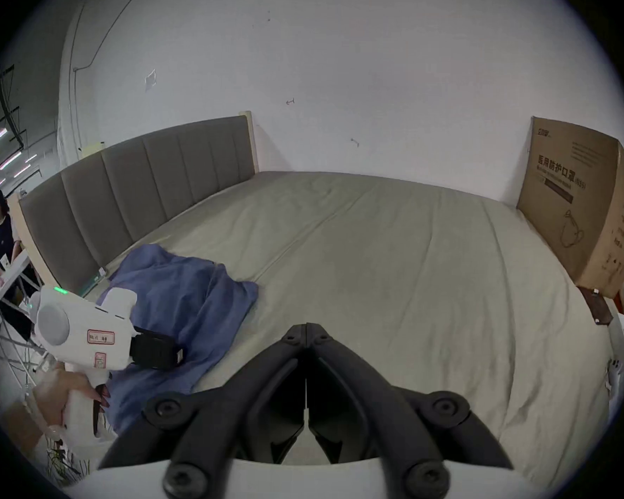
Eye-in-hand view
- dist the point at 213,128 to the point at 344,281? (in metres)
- 0.877 m
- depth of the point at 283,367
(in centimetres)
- 7.3 cm
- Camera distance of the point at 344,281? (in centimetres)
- 35.5 cm
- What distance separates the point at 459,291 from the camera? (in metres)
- 0.310 m
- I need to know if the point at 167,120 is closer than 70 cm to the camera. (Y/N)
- N
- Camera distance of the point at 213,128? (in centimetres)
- 73.1 cm
